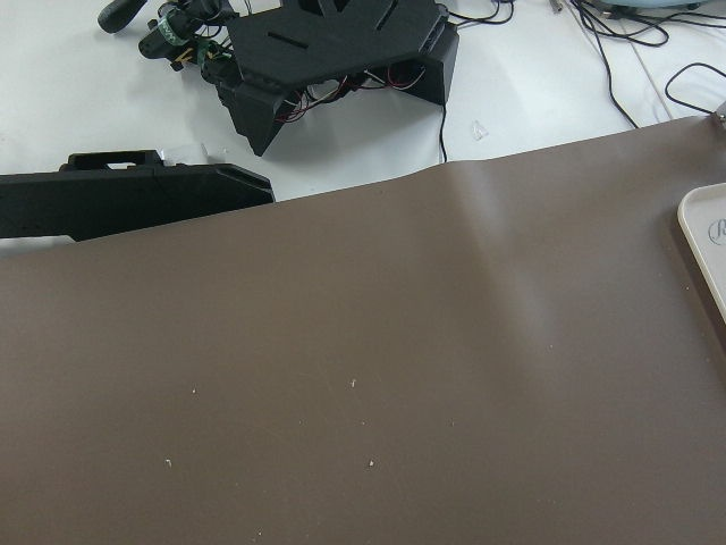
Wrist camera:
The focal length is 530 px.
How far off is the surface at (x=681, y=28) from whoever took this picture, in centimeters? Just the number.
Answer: 78.3
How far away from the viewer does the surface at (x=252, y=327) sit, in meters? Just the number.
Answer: 0.509
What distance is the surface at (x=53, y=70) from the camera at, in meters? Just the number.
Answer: 0.747
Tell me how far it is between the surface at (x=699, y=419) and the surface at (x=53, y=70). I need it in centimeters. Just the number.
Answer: 89.8
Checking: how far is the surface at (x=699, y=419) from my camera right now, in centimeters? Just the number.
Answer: 47.9
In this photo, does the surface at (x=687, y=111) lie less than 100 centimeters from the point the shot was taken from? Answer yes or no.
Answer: Yes.
